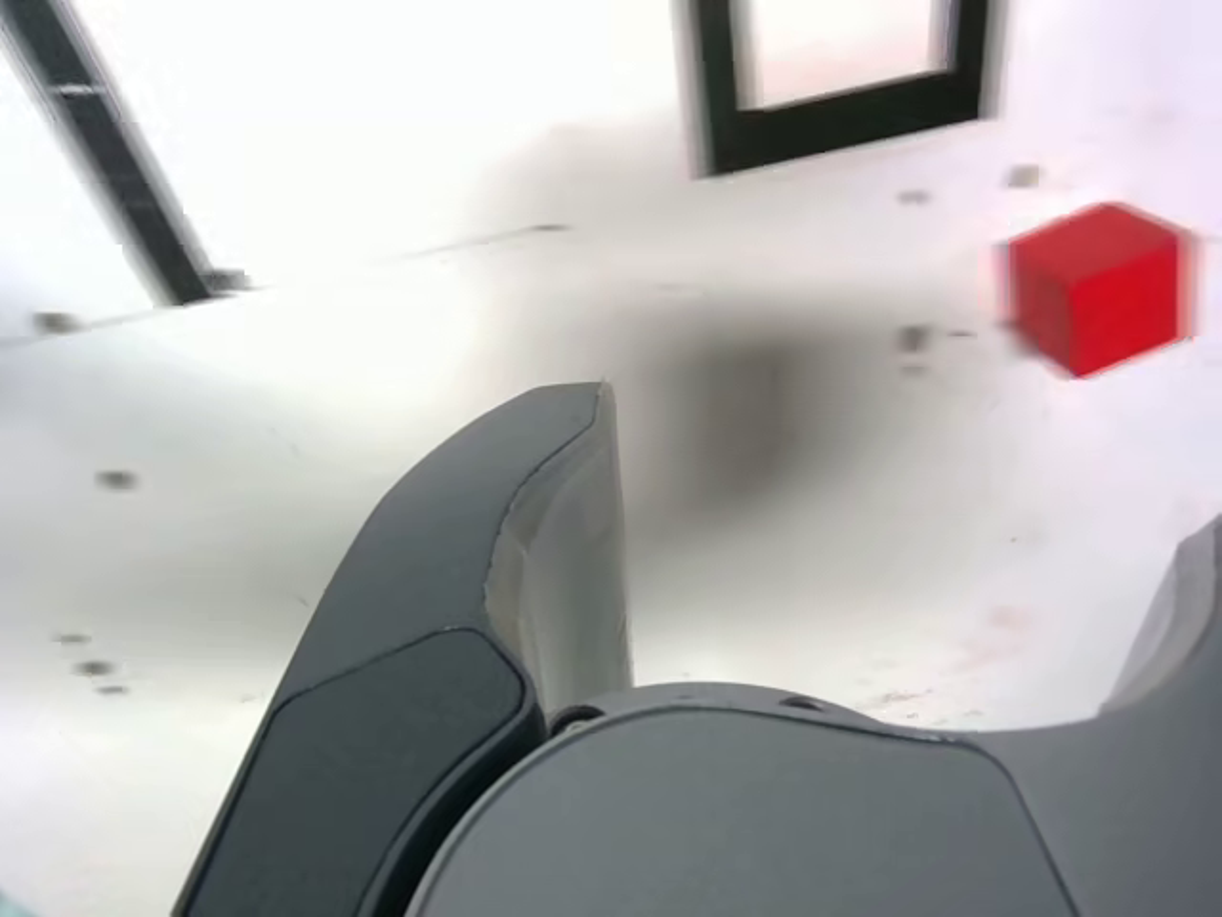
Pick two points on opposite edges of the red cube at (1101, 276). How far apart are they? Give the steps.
Real size ≈ 5.4 cm
Edge pixels: (1077, 214), (1133, 357)
Size in pixels = √((1133 − 1077)² + (357 − 214)²) = 154 px
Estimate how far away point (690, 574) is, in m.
0.349
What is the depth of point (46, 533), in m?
0.304
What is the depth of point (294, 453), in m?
0.293
